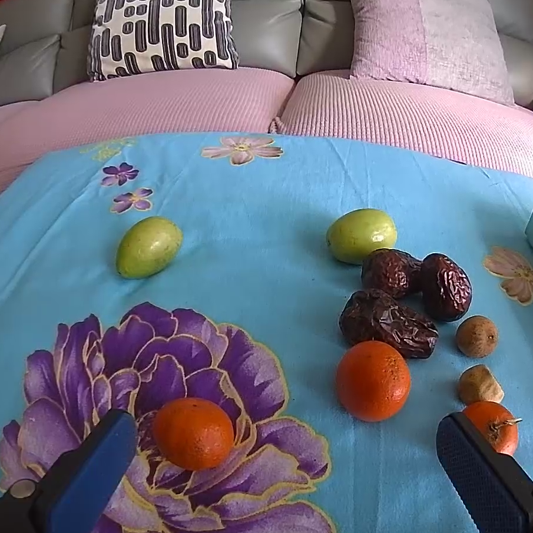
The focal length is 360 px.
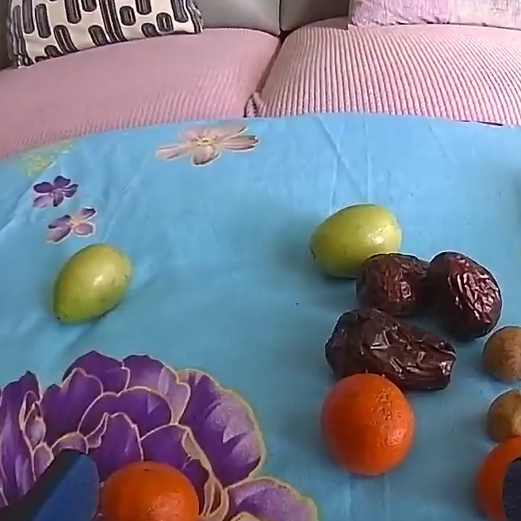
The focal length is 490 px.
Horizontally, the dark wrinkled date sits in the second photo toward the right.
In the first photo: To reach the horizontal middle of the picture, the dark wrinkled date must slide left.
